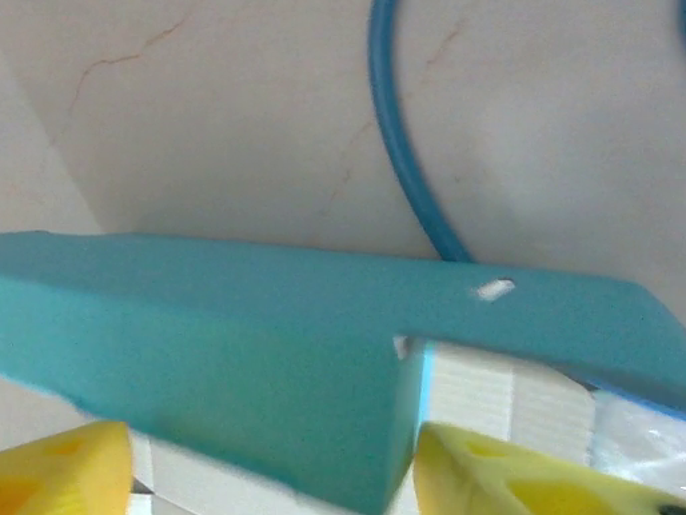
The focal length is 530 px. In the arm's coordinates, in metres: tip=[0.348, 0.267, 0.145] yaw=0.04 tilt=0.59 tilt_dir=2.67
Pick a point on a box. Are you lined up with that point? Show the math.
Box: pixel (242, 367)
Spot straight below the gripper: (274, 448)
Gap right in the image ≈ -0.005 m
Gap up in the image ≈ 0.015 m
Image right, in the arm's axes = (cos(yaw), sin(yaw)) = (cos(0.04), sin(0.04)) = (0.999, 0.040)
Image up, in the arm's axes = (-sin(yaw), cos(yaw)) = (-0.040, 0.999)
Move = gap right * image right + gap up * image up = -0.005 * (0.999, 0.040) + 0.015 * (-0.040, 0.999) = (-0.006, 0.015) m
Goal = tip + move = (0.348, 0.267) + (-0.006, 0.015) = (0.342, 0.282) m
Length of the move = sqrt((-0.006)^2 + 0.015^2) = 0.016 m
Lined up (within 0.02 m)? 0.016 < 0.02, so yes
